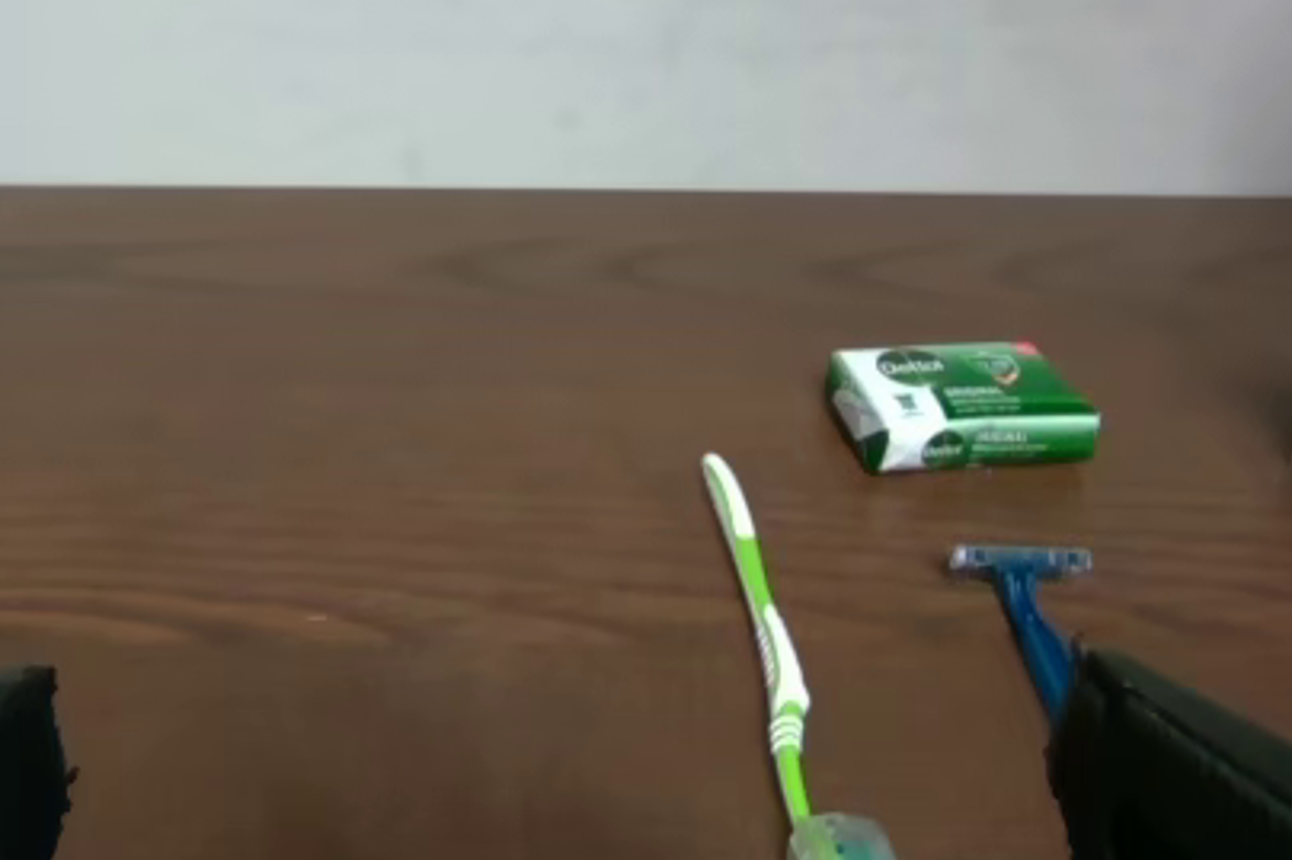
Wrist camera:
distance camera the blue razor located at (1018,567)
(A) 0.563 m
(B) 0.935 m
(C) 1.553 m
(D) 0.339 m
D

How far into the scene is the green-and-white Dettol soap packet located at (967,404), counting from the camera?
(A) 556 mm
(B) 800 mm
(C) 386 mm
C

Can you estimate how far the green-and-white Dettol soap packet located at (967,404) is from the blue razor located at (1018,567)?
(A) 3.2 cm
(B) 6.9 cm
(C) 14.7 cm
B

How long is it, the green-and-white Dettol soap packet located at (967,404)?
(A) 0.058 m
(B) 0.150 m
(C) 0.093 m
C

